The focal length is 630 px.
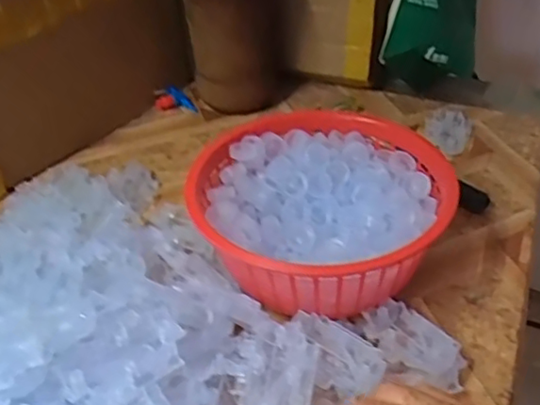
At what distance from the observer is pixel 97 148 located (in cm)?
65.0

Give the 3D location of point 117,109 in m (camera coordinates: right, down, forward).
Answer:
(-0.160, -0.098, 0.679)

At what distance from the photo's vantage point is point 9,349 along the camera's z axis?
0.345m

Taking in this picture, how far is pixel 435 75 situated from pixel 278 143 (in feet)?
0.905

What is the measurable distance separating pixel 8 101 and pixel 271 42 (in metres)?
0.281

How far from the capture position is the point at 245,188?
48.3 cm

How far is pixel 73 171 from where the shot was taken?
58.6 cm

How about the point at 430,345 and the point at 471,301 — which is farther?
the point at 471,301

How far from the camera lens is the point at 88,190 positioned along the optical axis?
1.784 ft

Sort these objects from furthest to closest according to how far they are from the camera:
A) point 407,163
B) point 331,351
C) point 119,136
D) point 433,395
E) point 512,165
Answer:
point 119,136 > point 512,165 > point 407,163 > point 331,351 > point 433,395

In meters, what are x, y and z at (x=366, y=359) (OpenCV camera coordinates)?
(0.060, 0.098, 0.387)

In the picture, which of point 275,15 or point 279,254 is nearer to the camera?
point 279,254

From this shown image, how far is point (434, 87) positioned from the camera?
719 mm

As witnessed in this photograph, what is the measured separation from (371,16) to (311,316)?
0.411 metres

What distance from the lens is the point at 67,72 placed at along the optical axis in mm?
614

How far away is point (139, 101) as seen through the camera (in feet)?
2.303

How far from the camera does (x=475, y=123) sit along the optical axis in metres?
0.656

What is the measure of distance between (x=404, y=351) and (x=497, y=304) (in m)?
0.095

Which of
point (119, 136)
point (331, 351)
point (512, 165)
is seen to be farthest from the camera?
point (119, 136)

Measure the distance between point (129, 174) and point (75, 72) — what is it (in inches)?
4.62

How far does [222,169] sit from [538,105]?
1.477 feet

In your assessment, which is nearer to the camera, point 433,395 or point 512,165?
point 433,395

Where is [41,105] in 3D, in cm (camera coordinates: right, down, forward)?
(-21.5, -9.2, 61.8)
